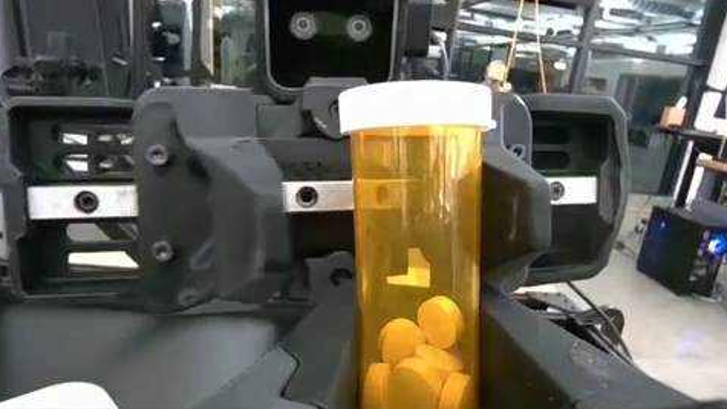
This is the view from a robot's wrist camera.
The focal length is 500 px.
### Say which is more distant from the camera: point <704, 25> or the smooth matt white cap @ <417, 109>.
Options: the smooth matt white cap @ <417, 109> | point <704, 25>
point <704, 25>

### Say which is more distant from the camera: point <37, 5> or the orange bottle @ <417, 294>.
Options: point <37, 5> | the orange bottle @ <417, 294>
point <37, 5>

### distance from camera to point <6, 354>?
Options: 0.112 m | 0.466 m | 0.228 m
0.466 m

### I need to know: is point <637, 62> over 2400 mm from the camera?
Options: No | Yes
Yes

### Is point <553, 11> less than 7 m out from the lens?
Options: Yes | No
Yes

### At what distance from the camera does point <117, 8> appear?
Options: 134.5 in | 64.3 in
134.5 in

